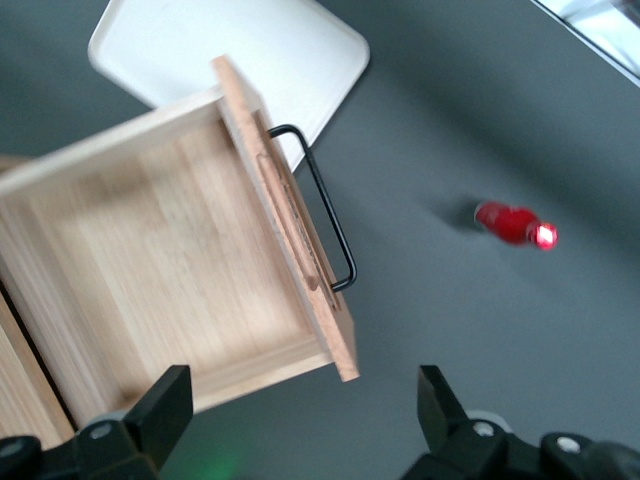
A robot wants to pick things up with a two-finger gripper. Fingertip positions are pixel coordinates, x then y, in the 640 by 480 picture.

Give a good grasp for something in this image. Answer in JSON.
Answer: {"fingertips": [[520, 250], [536, 210]]}

